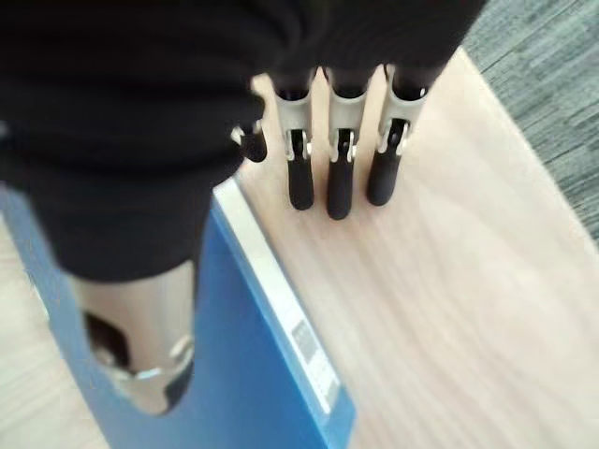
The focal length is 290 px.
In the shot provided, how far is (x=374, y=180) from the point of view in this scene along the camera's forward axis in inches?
5.91

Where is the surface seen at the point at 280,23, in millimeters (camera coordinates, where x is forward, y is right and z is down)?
(50, -1, -36)

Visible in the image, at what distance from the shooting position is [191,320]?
0.08 meters

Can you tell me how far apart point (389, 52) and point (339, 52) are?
0.01 metres

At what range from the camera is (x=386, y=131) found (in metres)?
0.13

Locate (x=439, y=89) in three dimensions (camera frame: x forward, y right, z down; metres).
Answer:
(0.145, 0.075, -0.073)

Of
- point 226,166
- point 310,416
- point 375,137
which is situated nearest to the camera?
point 226,166

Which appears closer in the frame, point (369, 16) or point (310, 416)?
point (369, 16)

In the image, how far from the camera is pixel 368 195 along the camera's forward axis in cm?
16.0

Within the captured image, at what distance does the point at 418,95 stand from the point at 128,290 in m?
0.11

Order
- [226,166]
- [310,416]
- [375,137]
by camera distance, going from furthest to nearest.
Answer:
[375,137] > [310,416] > [226,166]

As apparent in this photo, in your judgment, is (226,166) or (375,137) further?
(375,137)

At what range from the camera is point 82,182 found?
1.85 inches

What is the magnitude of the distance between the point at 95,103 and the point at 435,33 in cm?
7.6

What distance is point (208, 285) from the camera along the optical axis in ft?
0.40

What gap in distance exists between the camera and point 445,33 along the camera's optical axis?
0.07 metres

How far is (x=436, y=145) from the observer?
149 millimetres

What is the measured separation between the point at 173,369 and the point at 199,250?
3.3 centimetres

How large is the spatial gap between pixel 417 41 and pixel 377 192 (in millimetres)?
85

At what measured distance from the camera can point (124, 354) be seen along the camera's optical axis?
0.07 metres

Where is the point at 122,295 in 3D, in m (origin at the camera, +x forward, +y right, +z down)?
(0.062, -0.034, 0.012)

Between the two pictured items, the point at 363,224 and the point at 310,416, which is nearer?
the point at 310,416
